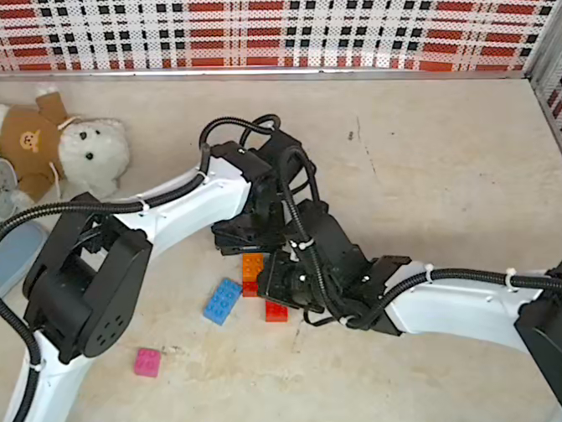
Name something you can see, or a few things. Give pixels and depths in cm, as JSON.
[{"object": "pink small lego brick", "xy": [146, 360], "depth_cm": 86.2}, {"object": "white teddy bear brown shirt", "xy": [52, 153], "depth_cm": 102.7}]
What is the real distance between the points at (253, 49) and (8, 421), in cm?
84.7
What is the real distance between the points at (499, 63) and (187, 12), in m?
0.643
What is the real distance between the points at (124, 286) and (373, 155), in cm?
68.9
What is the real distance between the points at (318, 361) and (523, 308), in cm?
43.3
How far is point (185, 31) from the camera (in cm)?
122.2
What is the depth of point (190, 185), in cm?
63.3
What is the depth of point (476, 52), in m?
1.245
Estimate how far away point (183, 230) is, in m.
0.619
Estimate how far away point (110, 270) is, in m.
0.542
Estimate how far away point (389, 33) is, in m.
1.227
